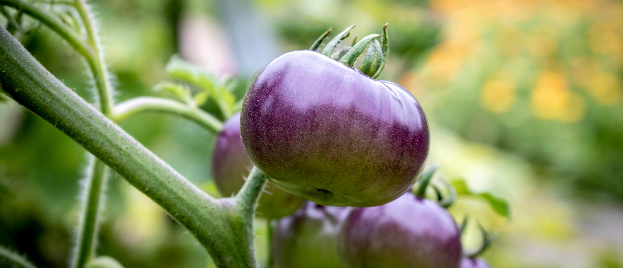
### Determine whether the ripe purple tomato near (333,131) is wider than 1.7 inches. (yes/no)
Yes

